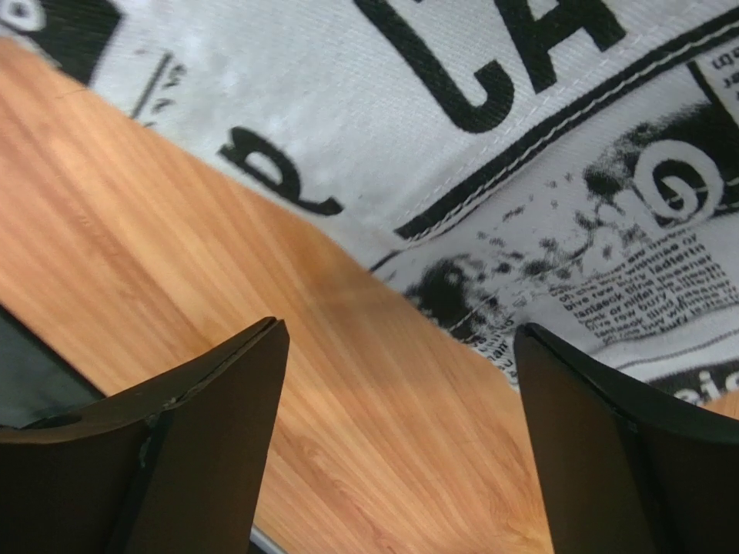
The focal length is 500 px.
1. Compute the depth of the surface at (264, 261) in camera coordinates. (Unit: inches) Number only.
6.1
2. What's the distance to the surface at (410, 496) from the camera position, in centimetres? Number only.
24.1
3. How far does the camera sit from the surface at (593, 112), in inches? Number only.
4.2
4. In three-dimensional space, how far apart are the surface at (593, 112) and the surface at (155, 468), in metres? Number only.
0.108
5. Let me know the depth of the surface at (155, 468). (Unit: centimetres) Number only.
7.6
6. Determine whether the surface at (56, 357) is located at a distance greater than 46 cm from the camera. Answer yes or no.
no
